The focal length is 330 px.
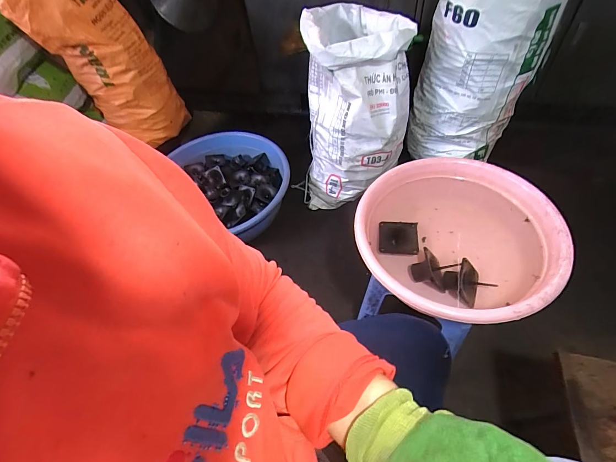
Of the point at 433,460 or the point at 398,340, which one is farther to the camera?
the point at 398,340

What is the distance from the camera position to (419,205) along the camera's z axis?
84.9cm

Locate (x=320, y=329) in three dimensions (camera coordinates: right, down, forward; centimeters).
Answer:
(1.2, 9.2, 30.5)

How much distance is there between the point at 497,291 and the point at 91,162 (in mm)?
803

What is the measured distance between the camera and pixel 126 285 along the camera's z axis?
160 mm

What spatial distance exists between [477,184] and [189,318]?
0.84 meters

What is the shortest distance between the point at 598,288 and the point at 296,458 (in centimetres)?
150.5

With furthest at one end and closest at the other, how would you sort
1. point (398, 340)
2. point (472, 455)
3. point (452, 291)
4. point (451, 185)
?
1. point (451, 185)
2. point (452, 291)
3. point (398, 340)
4. point (472, 455)

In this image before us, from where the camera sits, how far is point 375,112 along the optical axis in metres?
1.18

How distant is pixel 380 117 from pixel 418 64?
2.244 ft

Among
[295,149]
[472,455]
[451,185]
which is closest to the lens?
[472,455]

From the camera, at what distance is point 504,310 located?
595 millimetres

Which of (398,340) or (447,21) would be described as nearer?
(398,340)

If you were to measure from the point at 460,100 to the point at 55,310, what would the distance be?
1389mm

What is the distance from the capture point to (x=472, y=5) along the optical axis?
1.02m

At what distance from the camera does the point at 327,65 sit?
1.07 m

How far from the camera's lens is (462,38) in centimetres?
112.9

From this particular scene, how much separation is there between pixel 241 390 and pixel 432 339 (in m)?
0.39

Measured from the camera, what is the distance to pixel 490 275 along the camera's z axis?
29.71 inches

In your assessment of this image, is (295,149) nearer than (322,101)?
No

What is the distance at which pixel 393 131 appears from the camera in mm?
1205

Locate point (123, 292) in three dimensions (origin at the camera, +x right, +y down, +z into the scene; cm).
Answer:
(-8.9, 3.0, 15.8)

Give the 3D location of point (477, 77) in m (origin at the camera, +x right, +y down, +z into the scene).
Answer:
(0.602, -0.544, 1.161)
